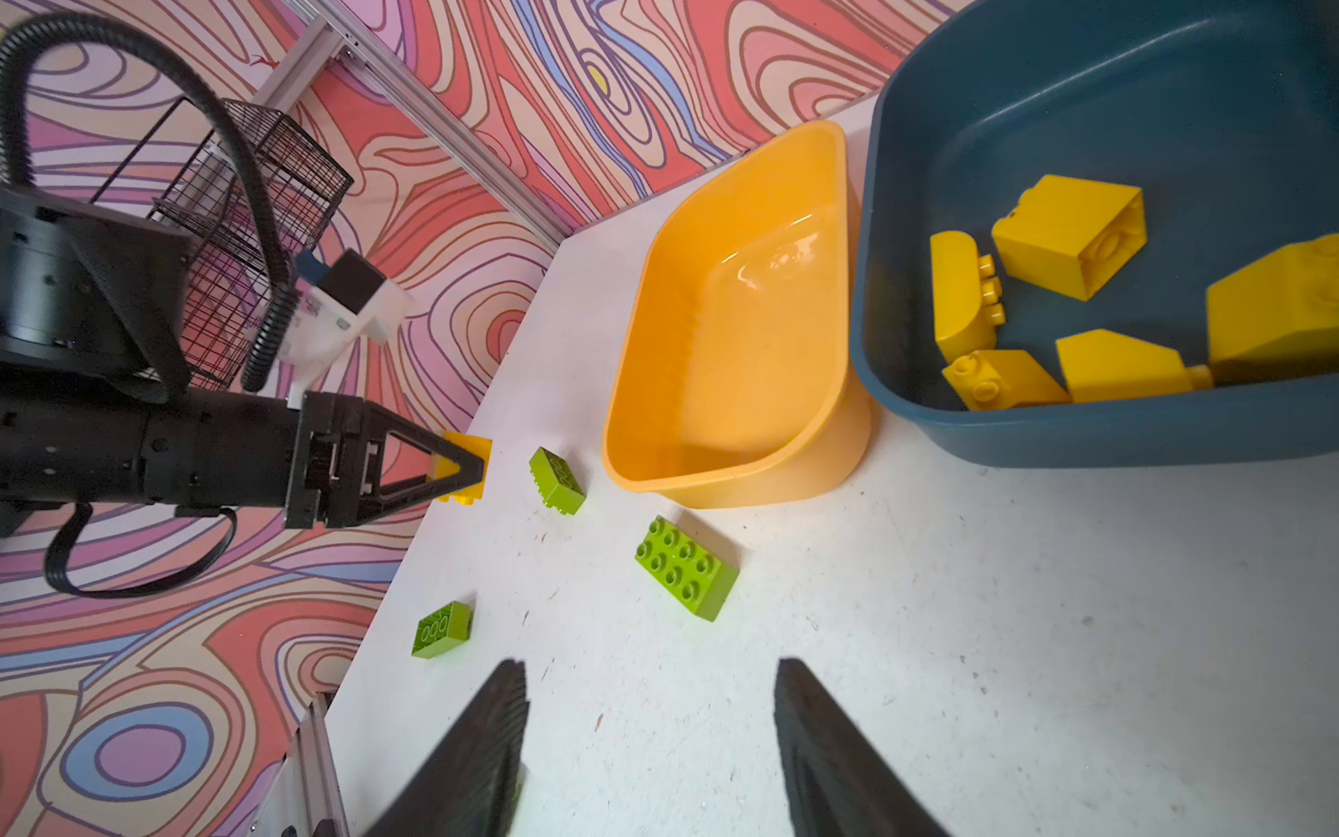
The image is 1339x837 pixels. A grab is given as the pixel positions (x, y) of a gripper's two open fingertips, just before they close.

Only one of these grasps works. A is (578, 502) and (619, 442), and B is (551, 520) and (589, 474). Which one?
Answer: B

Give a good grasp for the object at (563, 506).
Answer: [[550, 511], [582, 467]]

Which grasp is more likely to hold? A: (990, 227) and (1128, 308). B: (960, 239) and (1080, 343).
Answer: A

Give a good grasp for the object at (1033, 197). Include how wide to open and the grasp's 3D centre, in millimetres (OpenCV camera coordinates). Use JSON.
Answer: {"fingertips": [[991, 255], [1170, 239]], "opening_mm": 63, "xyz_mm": [201, -74, 219]}

